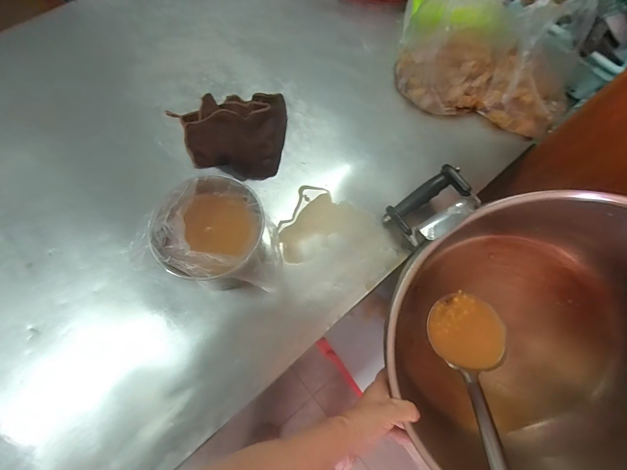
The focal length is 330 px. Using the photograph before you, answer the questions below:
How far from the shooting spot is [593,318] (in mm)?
588

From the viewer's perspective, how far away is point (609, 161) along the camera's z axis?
490 mm

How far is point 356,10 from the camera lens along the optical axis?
723 mm

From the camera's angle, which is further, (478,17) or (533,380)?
(533,380)

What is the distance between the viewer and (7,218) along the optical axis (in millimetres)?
502

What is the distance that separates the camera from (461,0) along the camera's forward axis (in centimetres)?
48.9

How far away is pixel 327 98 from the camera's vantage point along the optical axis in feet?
1.960

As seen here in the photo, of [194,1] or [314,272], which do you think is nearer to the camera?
[314,272]

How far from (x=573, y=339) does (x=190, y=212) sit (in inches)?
28.03

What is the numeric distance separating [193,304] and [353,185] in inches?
11.89

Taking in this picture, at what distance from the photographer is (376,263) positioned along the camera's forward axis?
48.6 centimetres

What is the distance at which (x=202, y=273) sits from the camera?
14.33 inches

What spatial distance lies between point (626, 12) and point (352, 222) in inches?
29.98

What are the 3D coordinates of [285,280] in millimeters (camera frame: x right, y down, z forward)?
(-40, 64, 462)

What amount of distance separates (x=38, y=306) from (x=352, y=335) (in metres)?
0.554

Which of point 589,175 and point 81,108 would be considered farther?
point 81,108

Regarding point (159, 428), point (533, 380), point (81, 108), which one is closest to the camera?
point (159, 428)

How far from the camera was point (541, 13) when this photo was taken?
1.670 ft

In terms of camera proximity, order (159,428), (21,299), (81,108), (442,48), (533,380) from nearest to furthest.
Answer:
(159,428) → (21,299) → (442,48) → (533,380) → (81,108)

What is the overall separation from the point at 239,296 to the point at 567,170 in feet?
1.851

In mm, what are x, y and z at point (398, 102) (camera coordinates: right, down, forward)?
(156, -245, 601)

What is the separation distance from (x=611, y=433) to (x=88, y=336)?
0.846 m

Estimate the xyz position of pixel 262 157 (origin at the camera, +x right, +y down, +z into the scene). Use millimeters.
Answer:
(-83, -125, 524)
